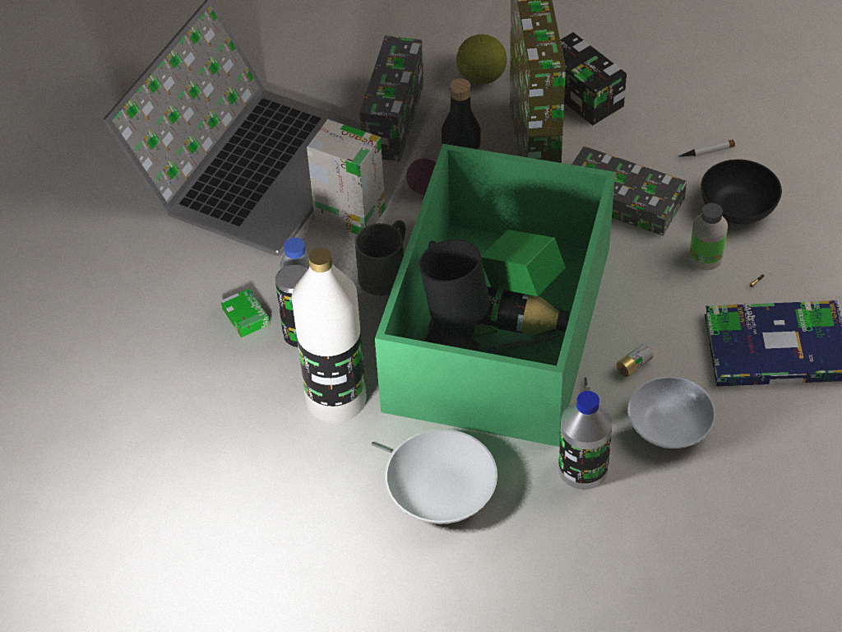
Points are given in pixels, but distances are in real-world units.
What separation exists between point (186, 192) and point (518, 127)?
0.536 metres

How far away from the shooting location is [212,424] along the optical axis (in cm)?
256.5

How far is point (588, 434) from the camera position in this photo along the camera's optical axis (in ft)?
7.826

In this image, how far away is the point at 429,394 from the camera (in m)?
2.505

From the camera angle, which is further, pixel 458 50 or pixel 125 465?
pixel 458 50

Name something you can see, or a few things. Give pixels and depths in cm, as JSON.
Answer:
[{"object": "battery", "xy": [634, 360], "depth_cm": 258.4}, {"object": "box", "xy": [522, 262], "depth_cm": 251.0}]

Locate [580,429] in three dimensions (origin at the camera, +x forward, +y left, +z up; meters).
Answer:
(2.385, -0.213, -0.150)

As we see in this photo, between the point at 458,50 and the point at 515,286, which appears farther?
the point at 458,50

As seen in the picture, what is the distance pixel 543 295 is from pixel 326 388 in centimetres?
39.6

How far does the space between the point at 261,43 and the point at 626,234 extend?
0.747 m

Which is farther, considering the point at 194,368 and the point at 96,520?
the point at 194,368

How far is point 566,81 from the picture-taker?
9.560ft

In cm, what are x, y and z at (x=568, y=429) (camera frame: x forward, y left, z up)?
(239.6, -19.7, -15.2)

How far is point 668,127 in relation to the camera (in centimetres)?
291.5

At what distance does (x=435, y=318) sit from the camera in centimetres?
253.3

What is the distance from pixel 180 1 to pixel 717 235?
1080mm

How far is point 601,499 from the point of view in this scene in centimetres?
246.5

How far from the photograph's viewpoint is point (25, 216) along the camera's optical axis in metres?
2.832
